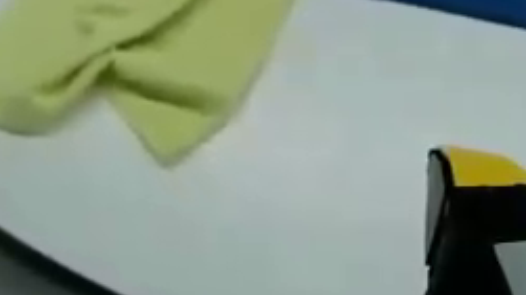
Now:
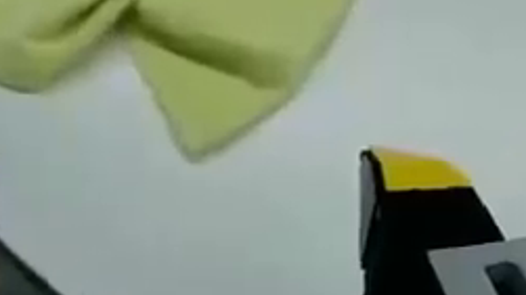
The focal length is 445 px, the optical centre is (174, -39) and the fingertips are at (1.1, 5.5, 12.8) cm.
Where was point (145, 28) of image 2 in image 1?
[120, 81]
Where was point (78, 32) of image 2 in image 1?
[69, 88]
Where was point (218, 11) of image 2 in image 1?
[173, 66]
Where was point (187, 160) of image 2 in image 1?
[161, 169]
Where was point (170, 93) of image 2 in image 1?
[144, 125]
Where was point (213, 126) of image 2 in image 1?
[177, 144]
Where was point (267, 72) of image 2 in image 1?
[212, 104]
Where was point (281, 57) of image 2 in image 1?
[222, 94]
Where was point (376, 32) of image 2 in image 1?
[287, 70]
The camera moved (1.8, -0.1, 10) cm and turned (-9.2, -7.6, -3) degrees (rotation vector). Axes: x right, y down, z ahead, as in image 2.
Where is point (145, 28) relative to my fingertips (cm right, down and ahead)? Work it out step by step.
Match in image 1: (120, 81)
Lens distortion: too large to triangulate
Depth ≈ 26.4 cm
Right of the camera = (x − centre x) × depth ÷ focal length = (145 − 174) × 26.4 ÷ 445 = -1.7 cm
Down from the camera = (y − centre y) × depth ÷ focal length = (28 − (-39)) × 26.4 ÷ 445 = 4.0 cm
Offset = (right, down, depth) − fingertips = (-1.7, 4.0, 26.4) − (1.1, 5.5, 12.8) = (-2.8, -1.5, 13.6) cm
Between the fingers? no
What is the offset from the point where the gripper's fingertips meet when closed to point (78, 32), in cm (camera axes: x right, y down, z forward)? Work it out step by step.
Match in image 1: (69, 88)
Lens distortion: too large to triangulate
Depth ≈ 26.5 cm
Right of the camera ≈ -5.9 cm
Down from the camera ≈ 4.3 cm
Offset = (right, down, depth) − fingertips = (-5.9, 4.3, 26.5) − (1.1, 5.5, 12.8) = (-7.0, -1.2, 13.7) cm
Between the fingers? no
